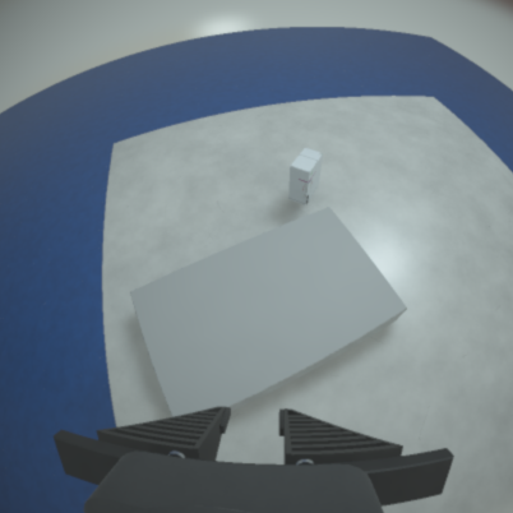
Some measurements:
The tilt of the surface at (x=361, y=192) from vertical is 90 degrees.
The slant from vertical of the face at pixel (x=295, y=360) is 90 degrees.
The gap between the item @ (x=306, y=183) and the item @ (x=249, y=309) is 3.9 cm.
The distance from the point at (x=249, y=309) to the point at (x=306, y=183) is 17.3 cm.
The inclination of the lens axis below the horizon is 57 degrees.
